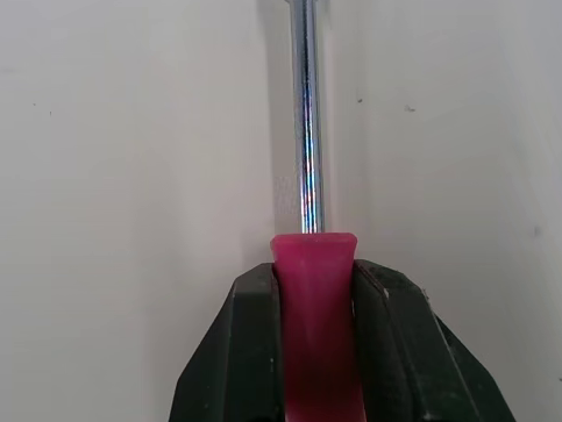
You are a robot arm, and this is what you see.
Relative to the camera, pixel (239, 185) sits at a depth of 11.1 cm.
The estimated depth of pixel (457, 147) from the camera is 11.2 cm.
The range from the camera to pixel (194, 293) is 10.8 cm.
